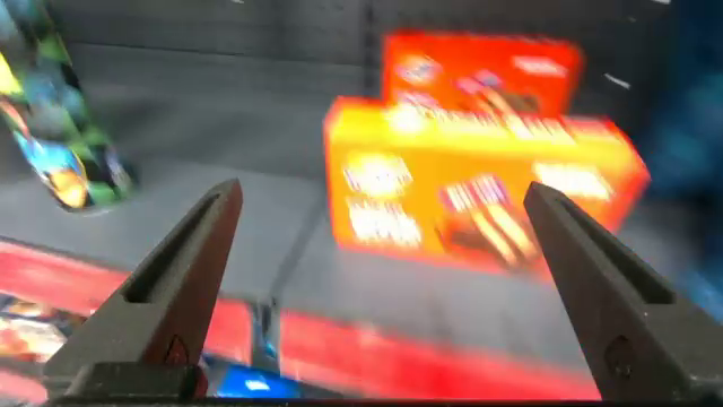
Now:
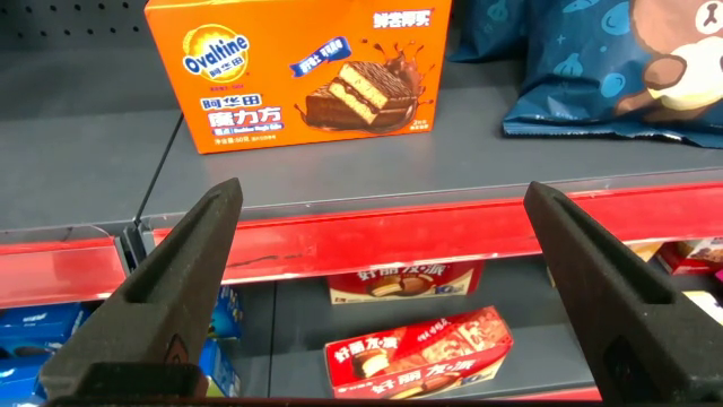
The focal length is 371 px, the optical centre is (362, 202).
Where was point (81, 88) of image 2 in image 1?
[256, 147]
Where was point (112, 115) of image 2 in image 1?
[273, 181]
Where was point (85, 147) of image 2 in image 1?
[246, 209]
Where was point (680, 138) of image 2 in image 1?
out of view
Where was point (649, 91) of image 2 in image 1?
out of view
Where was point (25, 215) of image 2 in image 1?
hidden
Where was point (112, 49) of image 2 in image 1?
[286, 111]
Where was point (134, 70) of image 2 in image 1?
[299, 137]
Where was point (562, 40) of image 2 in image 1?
out of view
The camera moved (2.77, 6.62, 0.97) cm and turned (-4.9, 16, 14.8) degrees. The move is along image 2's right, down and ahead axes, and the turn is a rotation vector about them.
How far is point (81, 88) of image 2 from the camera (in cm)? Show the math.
Match in image 1: (256, 147)
Lens distortion: small
Without the rotation = (256, 147) rotated by (4.9, -16, -14.8) degrees = (112, 153)
Disparity in y = 153 − 88 = 65 px
Pixels from centre = 153 − 202 = -49 px
Depth = (focal length × move down − pixels from centre × move ahead) / disparity = (371 × 6.62 − (-49) × 0.97) / 65 = (2456.02 − (-47.53)) / 65 = 2503.55 / 65 = 38.5 cm
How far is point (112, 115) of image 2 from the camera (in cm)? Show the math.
Match in image 1: (273, 181)
Lens distortion: small
Without the rotation = (273, 181) rotated by (4.9, -16, -14.8) degrees = (145, 186)
Disparity in y = 186 − 115 = 71 px
Pixels from centre = 186 − 202 = -16 px
Depth = (focal length × move down − pixels from centre × move ahead) / disparity = (371 × 6.62 − (-16) × 0.97) / 71 = (2456.02 − (-15.52)) / 71 = 2471.54 / 71 = 34.8 cm
